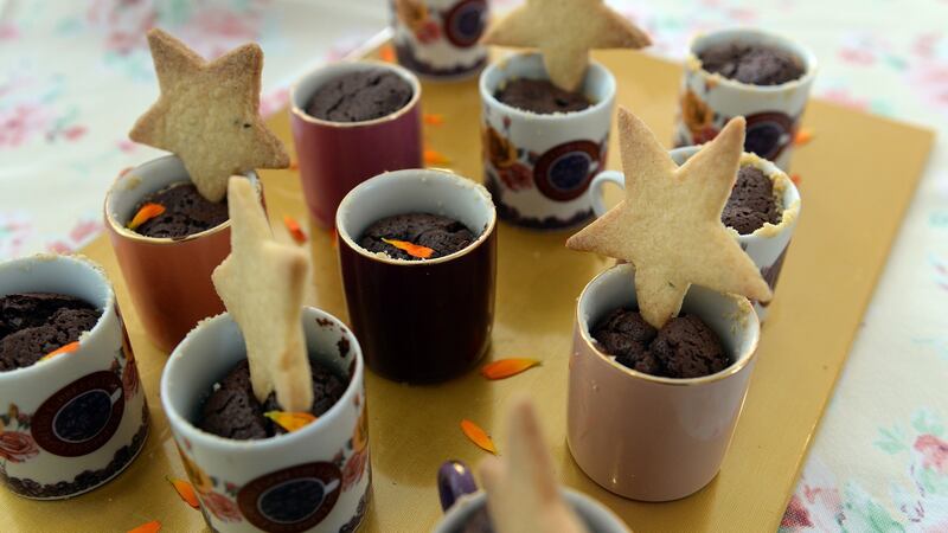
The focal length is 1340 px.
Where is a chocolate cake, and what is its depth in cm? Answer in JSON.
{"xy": [249, 411], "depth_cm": 39.9}
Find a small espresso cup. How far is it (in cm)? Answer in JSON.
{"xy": [654, 409], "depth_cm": 40.2}
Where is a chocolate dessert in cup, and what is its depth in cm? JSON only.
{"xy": [663, 325], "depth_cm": 41.9}
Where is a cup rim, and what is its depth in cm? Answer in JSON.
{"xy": [277, 438], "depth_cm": 37.5}
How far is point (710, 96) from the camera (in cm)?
54.1
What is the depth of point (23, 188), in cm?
61.4
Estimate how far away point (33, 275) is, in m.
0.44
